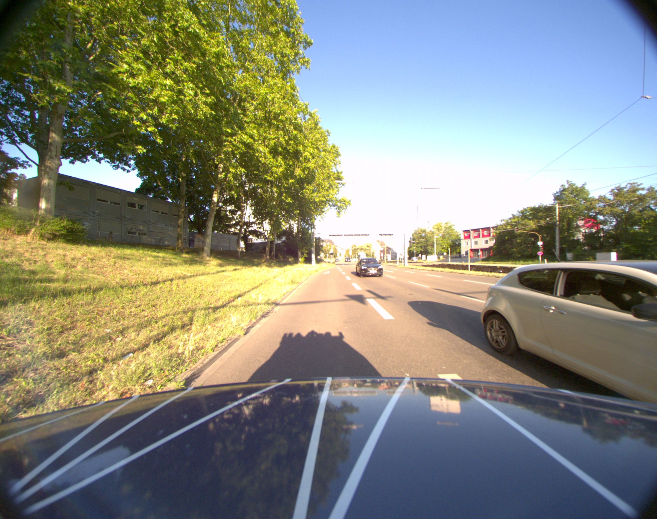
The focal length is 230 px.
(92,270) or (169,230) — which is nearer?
(92,270)

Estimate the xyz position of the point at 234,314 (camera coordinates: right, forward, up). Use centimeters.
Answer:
(-276, 668, -151)

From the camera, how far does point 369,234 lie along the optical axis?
40066mm

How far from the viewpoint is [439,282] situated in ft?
49.0

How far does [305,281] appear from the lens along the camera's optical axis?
17666mm

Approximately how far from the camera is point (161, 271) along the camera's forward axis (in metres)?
11.4

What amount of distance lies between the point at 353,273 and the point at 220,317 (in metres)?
20.1

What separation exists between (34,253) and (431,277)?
21574 millimetres

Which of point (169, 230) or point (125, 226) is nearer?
point (125, 226)

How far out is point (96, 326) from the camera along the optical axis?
4783 millimetres

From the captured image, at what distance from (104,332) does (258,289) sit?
7752 mm

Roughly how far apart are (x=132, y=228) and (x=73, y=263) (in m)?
20.5

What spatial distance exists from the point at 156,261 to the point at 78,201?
15968 mm

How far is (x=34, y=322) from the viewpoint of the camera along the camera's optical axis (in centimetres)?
433

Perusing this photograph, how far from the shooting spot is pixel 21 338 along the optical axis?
149 inches

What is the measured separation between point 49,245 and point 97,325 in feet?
26.6

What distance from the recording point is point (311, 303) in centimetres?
902

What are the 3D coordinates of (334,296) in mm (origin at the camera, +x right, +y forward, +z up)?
(206, 10618, -1579)

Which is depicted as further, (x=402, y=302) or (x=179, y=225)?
(x=179, y=225)

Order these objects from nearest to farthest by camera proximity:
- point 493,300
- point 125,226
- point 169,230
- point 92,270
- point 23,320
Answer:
point 493,300 < point 23,320 < point 92,270 < point 125,226 < point 169,230

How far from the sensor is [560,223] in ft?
149

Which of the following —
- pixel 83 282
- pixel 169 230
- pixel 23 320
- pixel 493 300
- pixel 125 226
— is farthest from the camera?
pixel 169 230

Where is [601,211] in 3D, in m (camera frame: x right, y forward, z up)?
(40.75, 34.64, 7.51)
